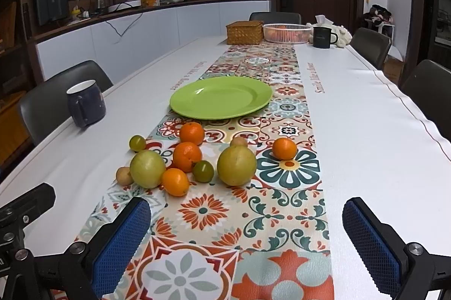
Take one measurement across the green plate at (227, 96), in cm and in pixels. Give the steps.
True size ≈ 21.4 cm
Edge pixels: (170, 104), (272, 92)
Size in the image = √((272 − 170)² + (104 − 92)²) = 103 px
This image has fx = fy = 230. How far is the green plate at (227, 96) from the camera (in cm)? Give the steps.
Distance from the camera = focal length × true size ÷ size in the image = 230 × 21.4 ÷ 103 = 47.8 cm
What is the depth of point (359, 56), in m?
0.877
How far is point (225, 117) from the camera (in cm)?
39.9
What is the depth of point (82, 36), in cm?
93.3
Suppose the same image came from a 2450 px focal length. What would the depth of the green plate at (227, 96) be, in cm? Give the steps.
Distance from the camera = focal length × true size ÷ size in the image = 2450 × 21.4 ÷ 103 = 509.0 cm
